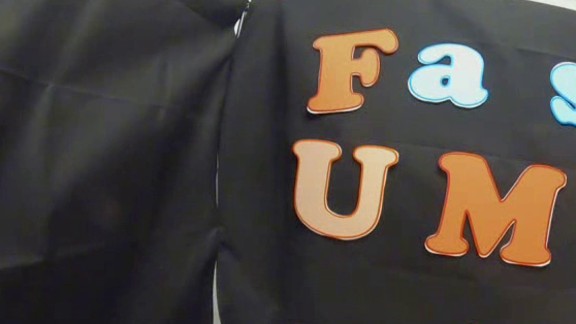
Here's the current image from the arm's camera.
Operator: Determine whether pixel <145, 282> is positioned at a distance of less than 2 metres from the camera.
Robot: yes
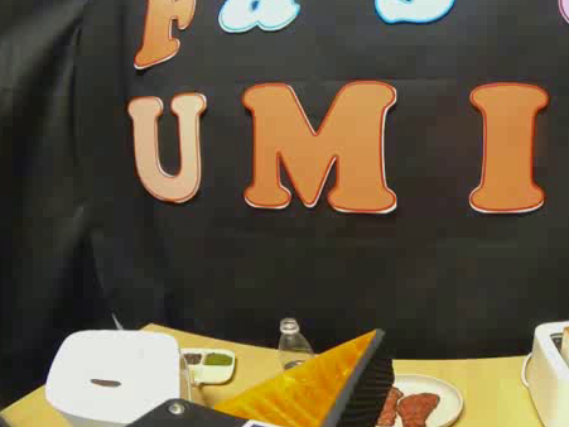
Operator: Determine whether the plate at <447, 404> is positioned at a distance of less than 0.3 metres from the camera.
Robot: no
